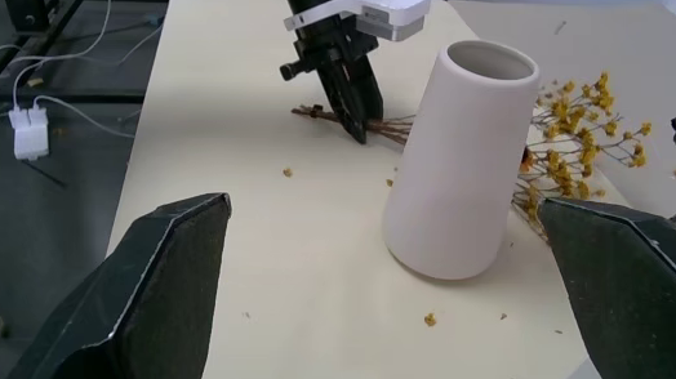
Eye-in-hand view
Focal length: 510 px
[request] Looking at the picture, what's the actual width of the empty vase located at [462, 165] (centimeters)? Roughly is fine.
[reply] Approximately 7cm.
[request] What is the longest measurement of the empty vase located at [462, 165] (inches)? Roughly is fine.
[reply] Somewhere around 6in.
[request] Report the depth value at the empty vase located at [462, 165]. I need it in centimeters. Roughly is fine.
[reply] Depth: 28cm.
